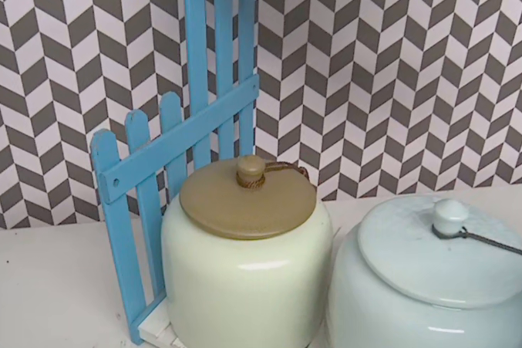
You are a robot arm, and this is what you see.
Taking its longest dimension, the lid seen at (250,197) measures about ninety-nine millimetres.
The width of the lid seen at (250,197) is sixty-one millimetres.
